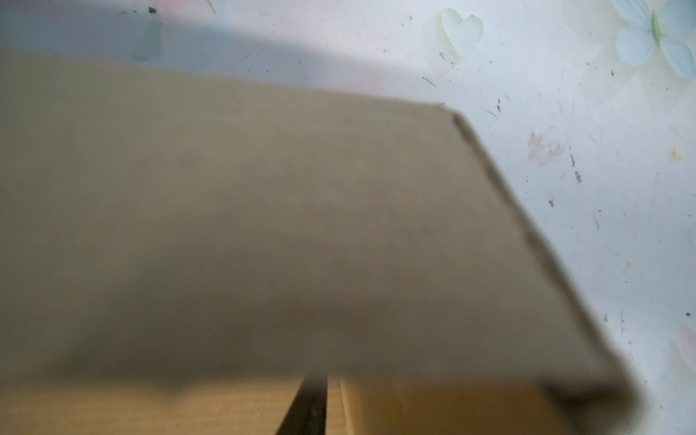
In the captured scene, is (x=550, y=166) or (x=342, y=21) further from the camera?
(x=550, y=166)

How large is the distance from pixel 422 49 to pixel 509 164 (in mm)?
100

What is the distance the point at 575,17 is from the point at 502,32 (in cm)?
7.2

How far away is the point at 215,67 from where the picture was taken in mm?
149

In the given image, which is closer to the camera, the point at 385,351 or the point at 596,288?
the point at 385,351

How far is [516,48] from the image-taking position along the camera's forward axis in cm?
18.8

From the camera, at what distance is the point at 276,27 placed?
157 mm

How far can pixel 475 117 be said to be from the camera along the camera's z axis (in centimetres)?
17.7

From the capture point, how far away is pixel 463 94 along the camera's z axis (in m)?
0.177

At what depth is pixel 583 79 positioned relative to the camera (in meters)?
0.197

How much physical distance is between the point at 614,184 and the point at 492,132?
0.112 metres

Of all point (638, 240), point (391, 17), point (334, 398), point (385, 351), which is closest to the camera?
point (385, 351)

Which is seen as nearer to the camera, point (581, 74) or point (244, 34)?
point (244, 34)

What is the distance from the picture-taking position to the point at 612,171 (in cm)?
19.6

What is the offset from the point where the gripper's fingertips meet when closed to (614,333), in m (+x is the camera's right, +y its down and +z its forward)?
(0.199, 0.024, 0.091)

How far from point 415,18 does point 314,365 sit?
0.213 meters

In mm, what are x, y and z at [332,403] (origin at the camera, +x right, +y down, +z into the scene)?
(-9, 71, 106)

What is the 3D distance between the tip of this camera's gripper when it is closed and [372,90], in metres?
0.155

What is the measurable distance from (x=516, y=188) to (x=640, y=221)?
11.7 cm

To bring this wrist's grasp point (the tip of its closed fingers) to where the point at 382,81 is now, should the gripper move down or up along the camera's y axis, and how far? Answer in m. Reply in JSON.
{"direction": "up", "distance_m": 0.144}

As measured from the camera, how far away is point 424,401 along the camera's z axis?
78mm

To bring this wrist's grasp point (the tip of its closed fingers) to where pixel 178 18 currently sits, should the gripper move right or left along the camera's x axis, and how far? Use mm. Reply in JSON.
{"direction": "left", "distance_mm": 104}

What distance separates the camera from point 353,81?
163 millimetres

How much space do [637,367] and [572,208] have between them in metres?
0.125

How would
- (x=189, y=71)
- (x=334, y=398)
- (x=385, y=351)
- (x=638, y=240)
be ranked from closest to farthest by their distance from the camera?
(x=385, y=351)
(x=334, y=398)
(x=189, y=71)
(x=638, y=240)

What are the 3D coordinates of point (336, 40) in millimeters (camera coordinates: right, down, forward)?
(-12, -117, 163)

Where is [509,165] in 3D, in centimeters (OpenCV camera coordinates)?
(11.4, -4.3, 18.0)
